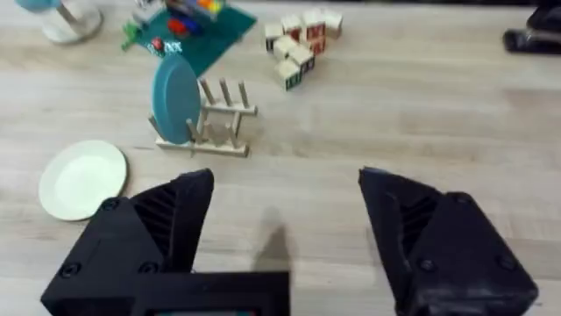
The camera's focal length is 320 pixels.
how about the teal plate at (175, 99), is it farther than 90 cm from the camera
no
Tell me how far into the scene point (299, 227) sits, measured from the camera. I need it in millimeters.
402 mm
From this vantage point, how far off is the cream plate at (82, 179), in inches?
17.3 in
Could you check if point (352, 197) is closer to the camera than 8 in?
no
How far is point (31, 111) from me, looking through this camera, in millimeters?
492 mm
